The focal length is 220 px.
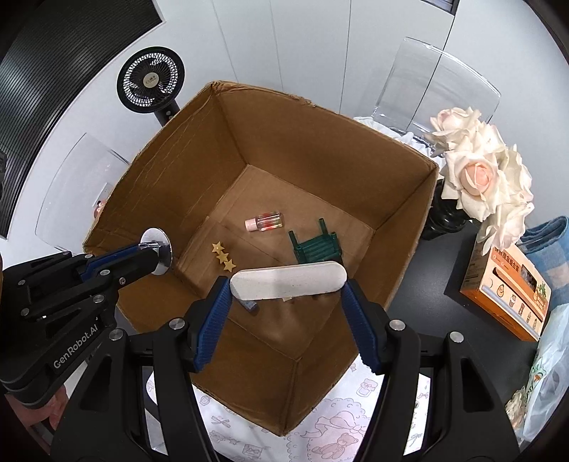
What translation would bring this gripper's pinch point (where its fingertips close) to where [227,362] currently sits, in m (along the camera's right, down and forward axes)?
(-0.063, 0.109, 0.067)

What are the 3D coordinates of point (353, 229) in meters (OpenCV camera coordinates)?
(0.119, 0.004, 0.368)

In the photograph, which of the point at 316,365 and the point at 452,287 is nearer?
the point at 316,365

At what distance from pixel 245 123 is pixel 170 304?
0.880ft

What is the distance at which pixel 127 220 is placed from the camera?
0.24 m

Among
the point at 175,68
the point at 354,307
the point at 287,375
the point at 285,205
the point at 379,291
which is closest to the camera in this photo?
the point at 354,307

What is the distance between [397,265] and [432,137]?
0.616ft

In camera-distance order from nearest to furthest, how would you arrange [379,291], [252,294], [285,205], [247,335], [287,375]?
1. [252,294]
2. [379,291]
3. [287,375]
4. [247,335]
5. [285,205]

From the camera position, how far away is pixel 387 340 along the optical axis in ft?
0.22

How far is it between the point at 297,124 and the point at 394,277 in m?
0.19

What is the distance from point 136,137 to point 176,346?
1230 mm

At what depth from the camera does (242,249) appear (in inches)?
14.85

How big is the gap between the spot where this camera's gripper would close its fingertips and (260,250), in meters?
0.25

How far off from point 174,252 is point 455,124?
481 millimetres

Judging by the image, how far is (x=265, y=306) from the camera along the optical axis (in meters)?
0.35

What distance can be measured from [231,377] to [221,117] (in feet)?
1.11

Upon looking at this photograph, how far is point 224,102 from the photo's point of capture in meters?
0.27

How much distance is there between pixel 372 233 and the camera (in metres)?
0.36

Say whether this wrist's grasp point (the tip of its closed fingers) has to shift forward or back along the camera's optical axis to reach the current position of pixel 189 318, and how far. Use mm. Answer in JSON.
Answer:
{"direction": "back", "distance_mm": 50}

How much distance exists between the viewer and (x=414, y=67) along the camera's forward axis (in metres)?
0.55

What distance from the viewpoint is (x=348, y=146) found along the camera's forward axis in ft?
0.73

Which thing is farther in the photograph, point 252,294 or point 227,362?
point 227,362

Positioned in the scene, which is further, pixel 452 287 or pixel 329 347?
pixel 452 287

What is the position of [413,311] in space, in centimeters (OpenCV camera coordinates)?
(23.5, 15.5, 32.8)

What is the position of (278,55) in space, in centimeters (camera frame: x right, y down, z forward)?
(-2.7, -77.9, 77.3)

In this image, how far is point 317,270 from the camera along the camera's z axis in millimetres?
119

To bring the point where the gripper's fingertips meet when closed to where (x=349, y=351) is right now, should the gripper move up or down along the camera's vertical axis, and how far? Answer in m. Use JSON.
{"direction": "down", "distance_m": 0.059}
